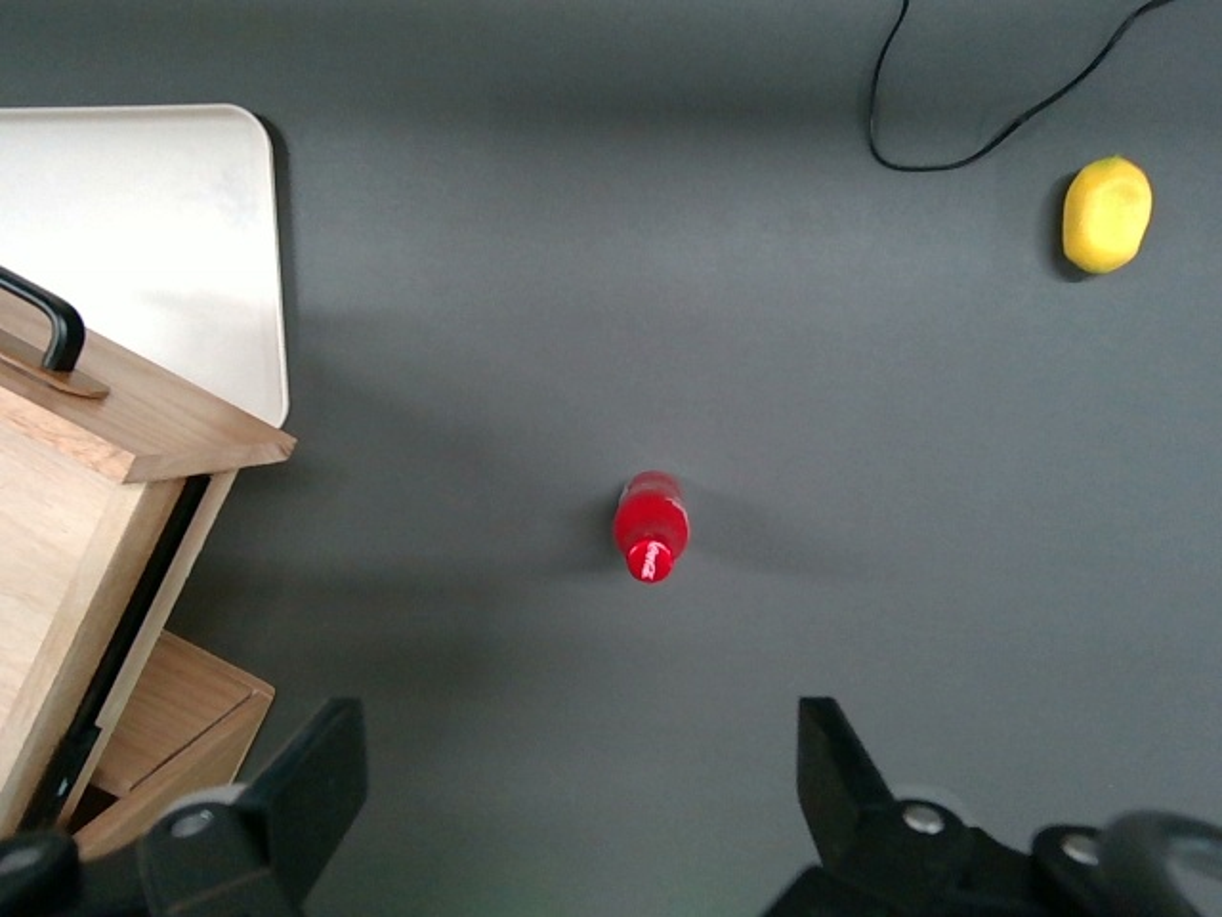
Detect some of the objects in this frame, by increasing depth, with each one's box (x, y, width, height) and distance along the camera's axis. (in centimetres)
- wooden box: [0, 285, 294, 552], 31.3 cm
- red bottle: [613, 472, 76, 111], 46.2 cm
- yellow lemon: [1062, 157, 91, 116], 53.1 cm
- wooden box: [74, 632, 199, 226], 56.6 cm
- white tray: [0, 105, 288, 321], 59.6 cm

